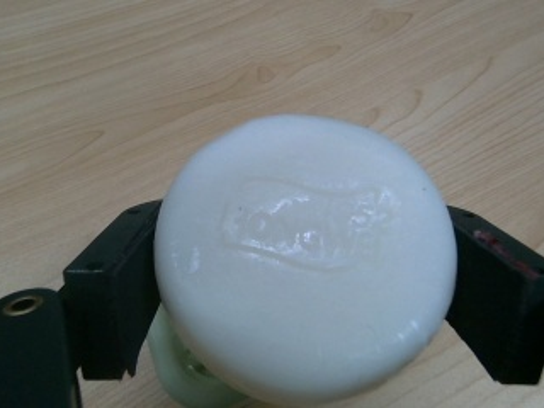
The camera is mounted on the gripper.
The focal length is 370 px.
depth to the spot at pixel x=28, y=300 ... 6.4 cm
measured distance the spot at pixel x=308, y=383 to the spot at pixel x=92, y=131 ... 19.2 cm
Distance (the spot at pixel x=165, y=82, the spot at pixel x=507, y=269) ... 20.9 cm
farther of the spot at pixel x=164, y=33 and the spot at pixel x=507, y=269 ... the spot at pixel x=164, y=33
